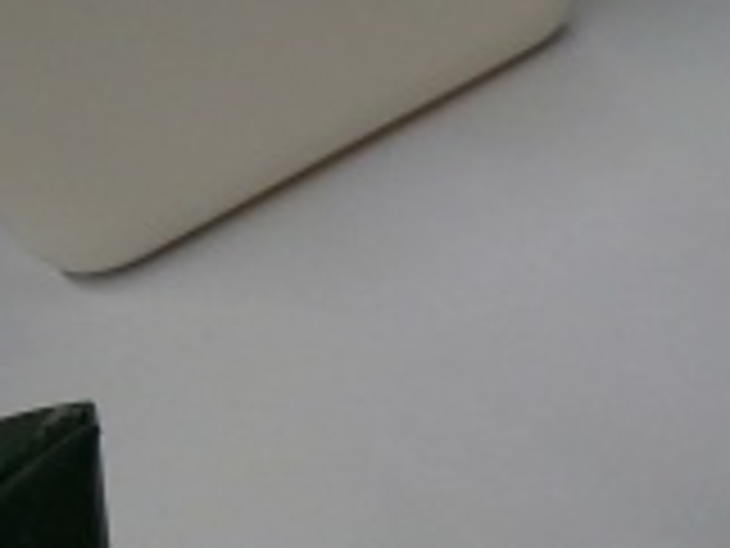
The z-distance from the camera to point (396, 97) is 0.379 metres.
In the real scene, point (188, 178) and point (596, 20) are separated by 0.187 metres, point to point.
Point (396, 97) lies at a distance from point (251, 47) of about 0.061 metres.
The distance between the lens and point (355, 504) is 0.239 metres.
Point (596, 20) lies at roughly 0.419 metres from the camera.
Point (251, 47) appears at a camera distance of 0.344 metres.
